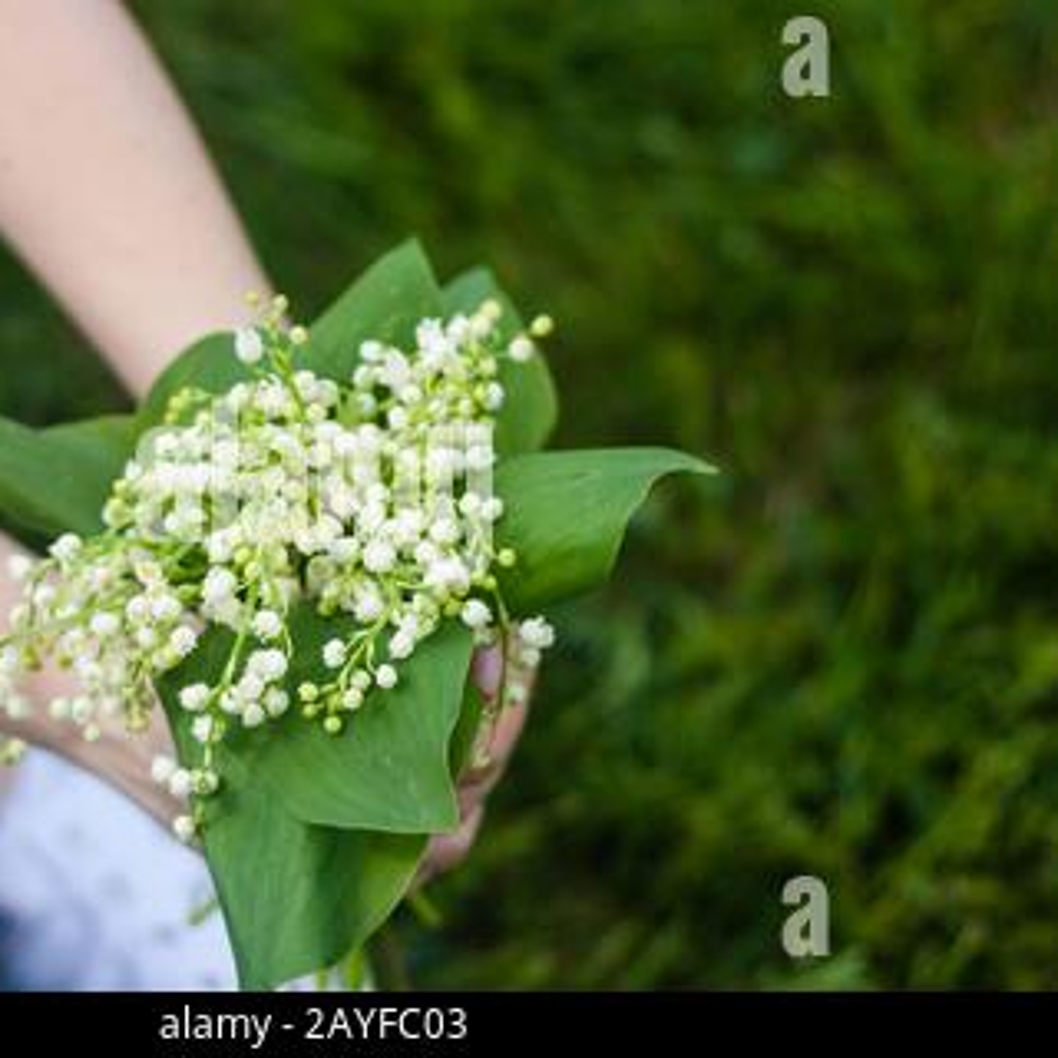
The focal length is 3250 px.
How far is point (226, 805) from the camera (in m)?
0.91
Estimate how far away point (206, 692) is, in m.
0.87
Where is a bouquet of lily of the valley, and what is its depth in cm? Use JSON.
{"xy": [309, 586], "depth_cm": 89.9}
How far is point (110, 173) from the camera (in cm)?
106.6
